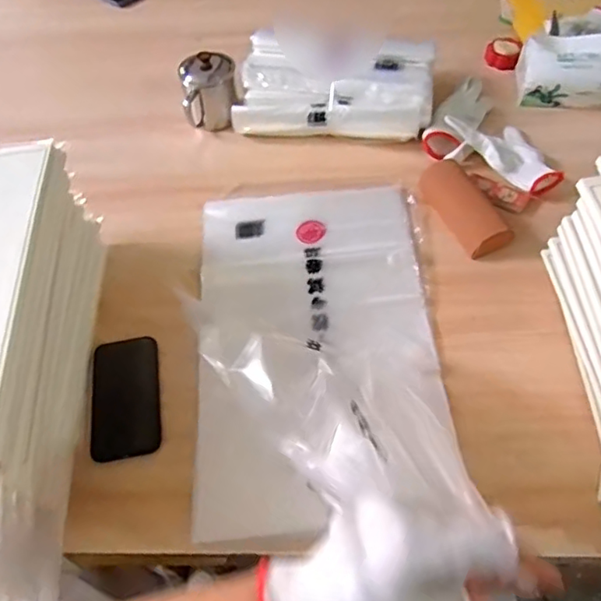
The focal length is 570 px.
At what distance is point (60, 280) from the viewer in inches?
25.57

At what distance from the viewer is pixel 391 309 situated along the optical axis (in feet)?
2.35

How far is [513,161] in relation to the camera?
2.759ft

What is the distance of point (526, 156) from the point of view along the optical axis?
84.6 cm

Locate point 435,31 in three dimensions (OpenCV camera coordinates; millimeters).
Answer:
(272, -542, 1153)

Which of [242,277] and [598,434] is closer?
[598,434]

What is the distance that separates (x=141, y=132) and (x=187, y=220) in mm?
219

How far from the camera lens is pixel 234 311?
0.74 meters

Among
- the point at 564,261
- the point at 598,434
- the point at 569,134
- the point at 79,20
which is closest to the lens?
the point at 598,434

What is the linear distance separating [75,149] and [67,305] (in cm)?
35.3

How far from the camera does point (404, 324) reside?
2.302ft

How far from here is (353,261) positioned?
0.77 meters

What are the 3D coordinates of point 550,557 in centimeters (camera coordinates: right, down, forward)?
(24.6, 25.3, 56.4)

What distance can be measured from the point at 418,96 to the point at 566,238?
1.044 ft

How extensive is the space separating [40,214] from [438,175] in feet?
1.73

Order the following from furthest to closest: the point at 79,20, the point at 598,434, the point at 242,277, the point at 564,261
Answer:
the point at 79,20 → the point at 242,277 → the point at 564,261 → the point at 598,434

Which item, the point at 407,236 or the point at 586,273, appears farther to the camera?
the point at 407,236

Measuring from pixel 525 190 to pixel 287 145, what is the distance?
37.2cm

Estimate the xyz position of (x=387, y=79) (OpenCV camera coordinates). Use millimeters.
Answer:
(132, -336, 871)

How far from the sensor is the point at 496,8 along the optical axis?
112.0cm

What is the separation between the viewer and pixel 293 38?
908 millimetres

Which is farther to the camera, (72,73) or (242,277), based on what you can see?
(72,73)

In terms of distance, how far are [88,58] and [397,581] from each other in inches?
40.58
